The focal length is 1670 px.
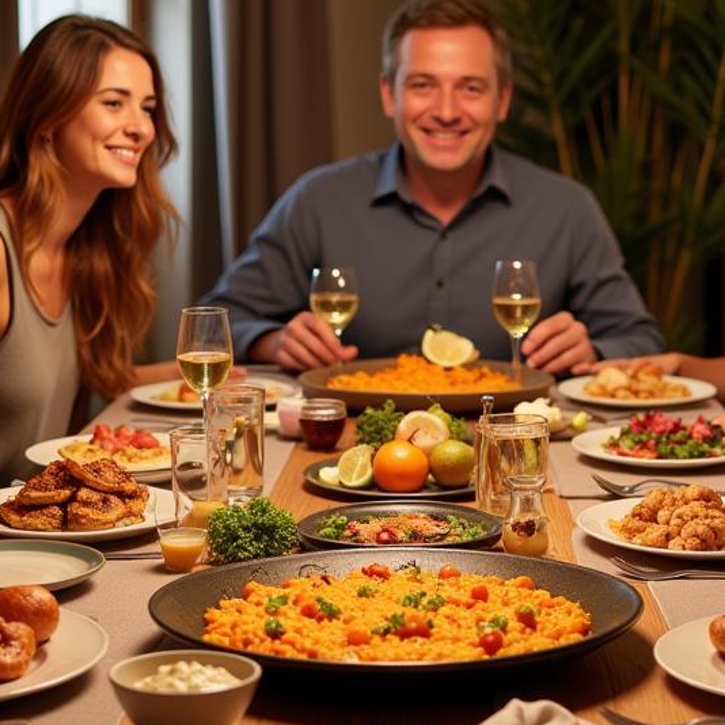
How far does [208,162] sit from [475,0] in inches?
60.6

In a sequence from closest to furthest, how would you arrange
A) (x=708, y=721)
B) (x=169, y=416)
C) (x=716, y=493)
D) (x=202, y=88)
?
(x=708, y=721)
(x=716, y=493)
(x=169, y=416)
(x=202, y=88)

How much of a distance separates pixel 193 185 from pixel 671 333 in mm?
1535

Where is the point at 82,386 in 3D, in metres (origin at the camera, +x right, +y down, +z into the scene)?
(-0.54, 0.05, 3.24)

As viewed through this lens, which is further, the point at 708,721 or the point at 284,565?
the point at 284,565

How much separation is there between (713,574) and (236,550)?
0.55 meters

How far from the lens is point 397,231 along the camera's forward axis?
383cm

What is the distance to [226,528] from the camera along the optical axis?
6.37 feet

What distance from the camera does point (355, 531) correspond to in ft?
6.69

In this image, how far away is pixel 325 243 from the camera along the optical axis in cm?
384

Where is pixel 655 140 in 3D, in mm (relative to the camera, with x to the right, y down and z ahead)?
(948, -718, 5345)

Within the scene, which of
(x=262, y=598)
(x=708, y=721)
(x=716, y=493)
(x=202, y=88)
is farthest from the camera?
(x=202, y=88)

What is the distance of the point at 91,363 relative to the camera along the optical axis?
3161 mm

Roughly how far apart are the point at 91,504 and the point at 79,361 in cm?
109

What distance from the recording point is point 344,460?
2376 millimetres

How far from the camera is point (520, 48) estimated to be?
17.7 ft

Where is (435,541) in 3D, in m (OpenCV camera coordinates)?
(0.09, 0.21, 2.02)

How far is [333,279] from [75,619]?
1468mm

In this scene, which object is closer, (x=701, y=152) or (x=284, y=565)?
(x=284, y=565)

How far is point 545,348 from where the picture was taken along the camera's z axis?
130 inches

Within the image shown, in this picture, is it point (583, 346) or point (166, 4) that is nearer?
point (583, 346)

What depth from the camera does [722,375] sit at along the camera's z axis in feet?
11.2

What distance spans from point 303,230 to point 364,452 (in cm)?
154
